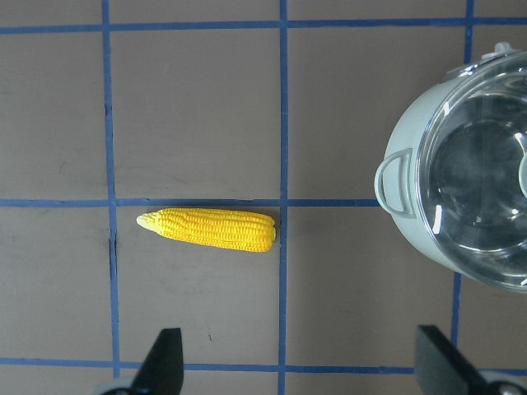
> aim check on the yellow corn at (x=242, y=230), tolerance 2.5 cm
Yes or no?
No
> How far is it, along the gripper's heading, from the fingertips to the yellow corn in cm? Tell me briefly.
Still 32.4 cm.
